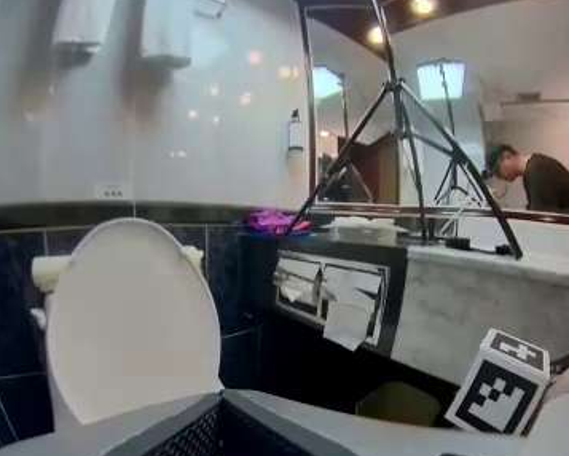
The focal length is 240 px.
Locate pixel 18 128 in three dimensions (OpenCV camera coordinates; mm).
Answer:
(-609, -286, 355)

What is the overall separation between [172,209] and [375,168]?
878 millimetres

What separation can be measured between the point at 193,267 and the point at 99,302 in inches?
8.10

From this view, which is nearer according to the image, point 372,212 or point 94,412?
point 94,412

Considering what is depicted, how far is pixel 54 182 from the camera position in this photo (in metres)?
0.426

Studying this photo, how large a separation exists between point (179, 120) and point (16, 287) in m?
0.649

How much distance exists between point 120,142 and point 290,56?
83.1cm

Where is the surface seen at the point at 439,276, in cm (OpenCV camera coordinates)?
(26.9, 7.3, 39.9)

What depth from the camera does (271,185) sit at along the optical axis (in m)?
0.910

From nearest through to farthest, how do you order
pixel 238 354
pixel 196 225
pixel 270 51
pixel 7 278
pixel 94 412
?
pixel 94 412 < pixel 7 278 < pixel 196 225 < pixel 238 354 < pixel 270 51

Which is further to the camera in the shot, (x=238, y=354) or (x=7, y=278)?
(x=238, y=354)

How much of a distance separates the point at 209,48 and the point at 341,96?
727 mm

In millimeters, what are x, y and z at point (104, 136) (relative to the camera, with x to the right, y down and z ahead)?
(-448, -263, 512)

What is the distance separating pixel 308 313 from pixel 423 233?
0.522 meters

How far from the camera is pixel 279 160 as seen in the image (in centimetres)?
93.8

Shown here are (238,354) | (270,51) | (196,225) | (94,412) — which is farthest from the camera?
(270,51)

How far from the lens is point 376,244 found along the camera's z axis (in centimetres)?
48.9

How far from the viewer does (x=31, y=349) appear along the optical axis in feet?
1.144

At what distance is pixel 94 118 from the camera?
0.493 metres

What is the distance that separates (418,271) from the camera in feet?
1.398

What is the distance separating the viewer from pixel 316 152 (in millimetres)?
1066

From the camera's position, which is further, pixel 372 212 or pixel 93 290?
pixel 372 212

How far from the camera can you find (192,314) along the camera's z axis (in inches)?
18.23
